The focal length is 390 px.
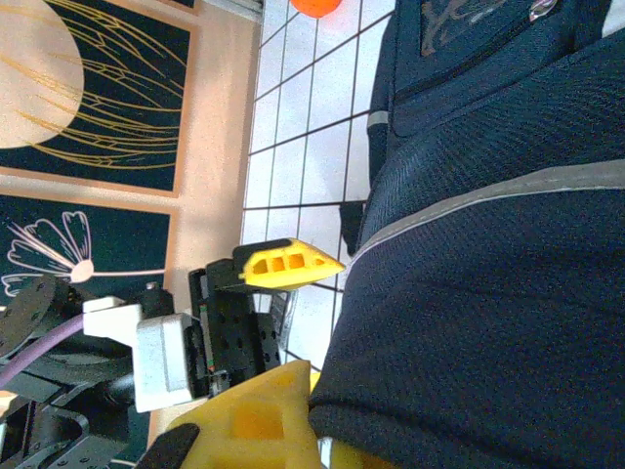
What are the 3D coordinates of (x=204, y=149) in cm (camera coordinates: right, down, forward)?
(-20.9, -17.4, 74.7)

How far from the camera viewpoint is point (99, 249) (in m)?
0.663

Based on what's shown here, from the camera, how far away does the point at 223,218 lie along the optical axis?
30.34 inches

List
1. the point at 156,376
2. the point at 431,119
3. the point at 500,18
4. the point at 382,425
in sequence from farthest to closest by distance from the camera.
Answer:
the point at 431,119 → the point at 500,18 → the point at 156,376 → the point at 382,425

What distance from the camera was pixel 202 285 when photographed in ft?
0.846

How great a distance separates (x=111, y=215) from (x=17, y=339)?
0.493m

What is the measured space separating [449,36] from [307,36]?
368 millimetres

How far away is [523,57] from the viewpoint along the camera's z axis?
19.8 centimetres

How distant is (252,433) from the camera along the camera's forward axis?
0.237ft

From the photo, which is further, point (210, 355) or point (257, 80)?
point (257, 80)

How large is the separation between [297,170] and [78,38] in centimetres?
44.4

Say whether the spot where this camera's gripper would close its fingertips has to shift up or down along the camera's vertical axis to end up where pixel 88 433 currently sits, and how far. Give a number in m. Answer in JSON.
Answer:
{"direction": "down", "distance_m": 0.100}

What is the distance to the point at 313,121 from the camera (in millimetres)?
520

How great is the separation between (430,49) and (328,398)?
0.253 m

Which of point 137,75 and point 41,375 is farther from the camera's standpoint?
point 137,75

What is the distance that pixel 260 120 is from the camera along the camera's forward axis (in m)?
0.678

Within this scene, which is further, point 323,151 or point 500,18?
point 323,151

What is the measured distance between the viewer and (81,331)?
22.2cm

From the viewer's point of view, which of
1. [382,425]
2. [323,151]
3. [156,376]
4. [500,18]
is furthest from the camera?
[323,151]

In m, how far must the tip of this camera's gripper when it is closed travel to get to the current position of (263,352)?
0.186

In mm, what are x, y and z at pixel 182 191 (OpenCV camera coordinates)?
(-247, -90, 730)

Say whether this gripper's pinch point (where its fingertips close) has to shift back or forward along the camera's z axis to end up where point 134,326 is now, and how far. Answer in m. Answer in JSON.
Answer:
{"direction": "forward", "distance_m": 0.099}

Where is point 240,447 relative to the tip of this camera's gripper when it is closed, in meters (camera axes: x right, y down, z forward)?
(-0.013, -0.003, -0.036)

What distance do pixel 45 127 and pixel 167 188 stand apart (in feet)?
0.683

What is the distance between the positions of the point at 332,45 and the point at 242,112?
0.330 meters

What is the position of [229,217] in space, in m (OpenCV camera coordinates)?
(-0.167, -0.043, 0.776)

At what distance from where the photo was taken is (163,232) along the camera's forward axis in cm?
71.7
